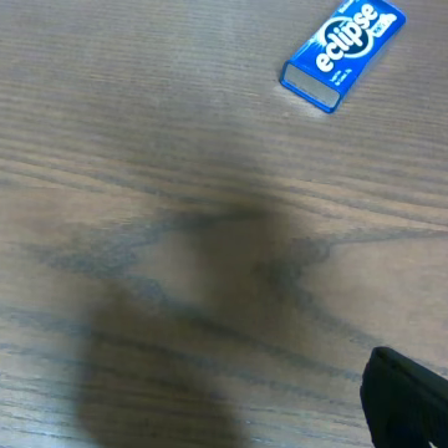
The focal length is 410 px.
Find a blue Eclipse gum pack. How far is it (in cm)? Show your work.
Pixel: (321, 72)
Opposite edges: (320, 30), (364, 66)
Span in pixels = √((364 - 320)² + (66 - 30)²) = 57 px
True span ≈ 3.4 cm
Depth = focal length · true span / span in pixels = 410 · 3.4 / 57 = 24.5 cm
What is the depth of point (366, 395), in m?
0.093
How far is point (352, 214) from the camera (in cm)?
21.7
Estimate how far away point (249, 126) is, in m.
0.238
